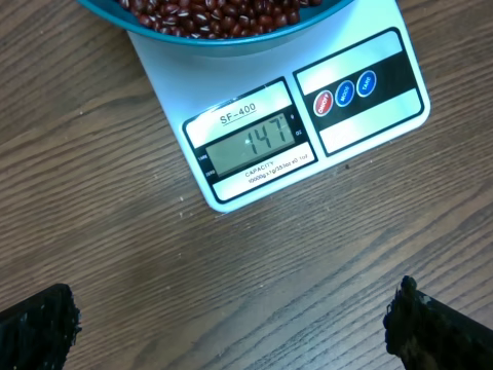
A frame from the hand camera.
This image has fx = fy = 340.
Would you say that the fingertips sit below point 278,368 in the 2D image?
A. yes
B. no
B.
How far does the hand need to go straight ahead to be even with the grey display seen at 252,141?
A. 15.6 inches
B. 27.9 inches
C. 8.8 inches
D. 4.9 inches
D.
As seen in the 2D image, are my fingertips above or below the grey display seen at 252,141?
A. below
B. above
A.
